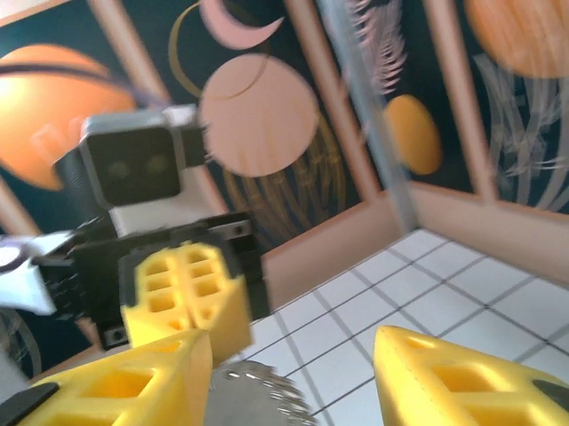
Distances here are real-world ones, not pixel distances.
### Can you measure the point at (472, 43) to the point at (327, 169)?
roughly 392 mm

### I'm checking: the point at (499, 392) further than 30 mm from the camera? (Y/N)
Y

### depth of the point at (329, 118)
About 799 mm from the camera.

### Could you work out the distance between the point at (488, 168) and the point at (329, 118)?
About 351 mm.

### Say the depth of the point at (327, 169).
Approximately 825 mm.

### Along the viewing direction, how far away is the point at (295, 310)?
766 mm, roughly.

### Camera-wise, the point at (472, 43) or the point at (364, 102), which is closer?
The point at (472, 43) is nearer the lens.

